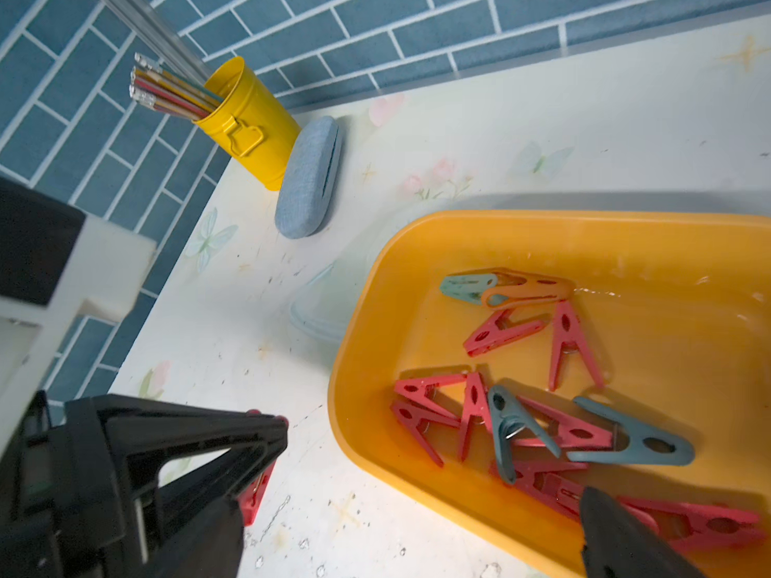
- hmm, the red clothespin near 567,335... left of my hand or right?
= right
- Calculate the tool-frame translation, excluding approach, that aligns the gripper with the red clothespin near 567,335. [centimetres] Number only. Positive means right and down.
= (10.8, 2.9)
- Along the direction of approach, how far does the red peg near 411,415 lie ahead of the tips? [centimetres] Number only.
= 13.9
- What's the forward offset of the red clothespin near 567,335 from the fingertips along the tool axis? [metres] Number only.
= 0.138
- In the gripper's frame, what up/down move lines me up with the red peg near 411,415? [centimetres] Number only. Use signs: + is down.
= 9.6
